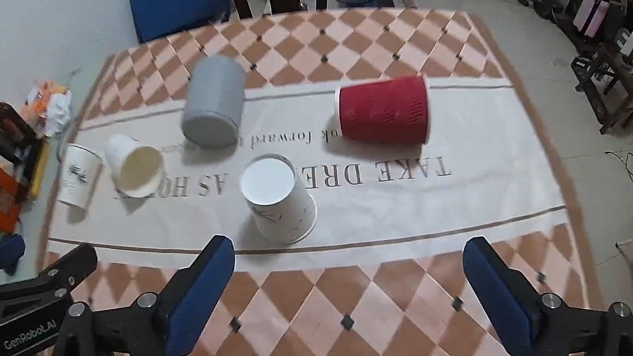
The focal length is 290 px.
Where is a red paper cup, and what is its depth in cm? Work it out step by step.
Pixel: (382, 111)
Edges: (337, 119), (428, 108)
Span in pixels = sqrt((428 - 337)^2 + (119 - 108)^2) = 92 px
True span: about 10.4 cm
Depth = focal length * true span / span in pixels = 290 * 10.4 / 92 = 32.8 cm
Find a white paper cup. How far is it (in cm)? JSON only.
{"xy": [281, 204], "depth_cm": 24.2}
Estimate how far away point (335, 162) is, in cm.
35.7
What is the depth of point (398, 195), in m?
0.34
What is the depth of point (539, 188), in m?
0.34
